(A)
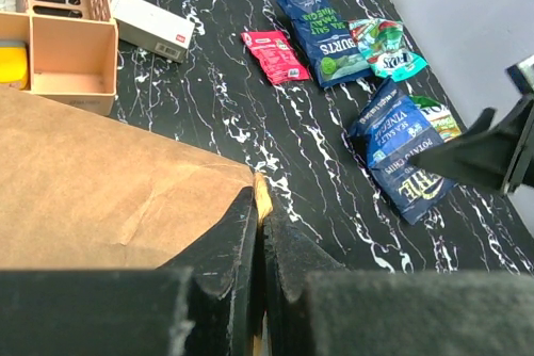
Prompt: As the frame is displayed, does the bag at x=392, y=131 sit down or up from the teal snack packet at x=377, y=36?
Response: Down.

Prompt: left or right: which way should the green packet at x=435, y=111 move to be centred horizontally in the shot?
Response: Left.

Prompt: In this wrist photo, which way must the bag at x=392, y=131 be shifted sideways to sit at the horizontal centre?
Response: Left.

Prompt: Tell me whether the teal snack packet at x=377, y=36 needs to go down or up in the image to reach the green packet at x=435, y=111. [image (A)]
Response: Down.

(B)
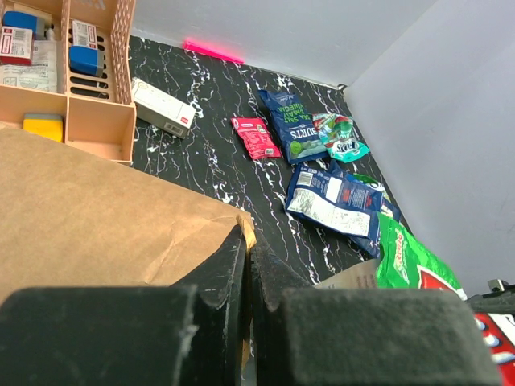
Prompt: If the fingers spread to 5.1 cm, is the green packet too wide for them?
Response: Yes.

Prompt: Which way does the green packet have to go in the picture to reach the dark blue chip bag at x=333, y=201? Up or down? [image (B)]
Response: Down.

